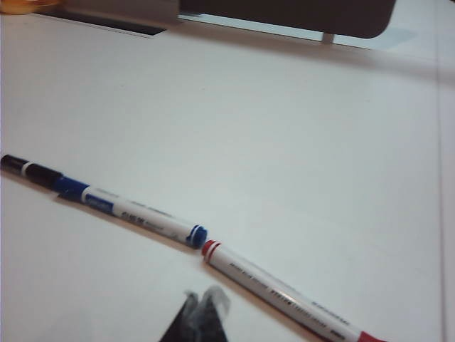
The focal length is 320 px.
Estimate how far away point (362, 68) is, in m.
0.552
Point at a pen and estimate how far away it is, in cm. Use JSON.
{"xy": [308, 313], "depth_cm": 19.6}
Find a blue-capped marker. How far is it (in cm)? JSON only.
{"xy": [153, 220], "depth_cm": 25.0}
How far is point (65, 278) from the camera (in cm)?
22.2
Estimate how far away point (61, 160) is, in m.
0.326
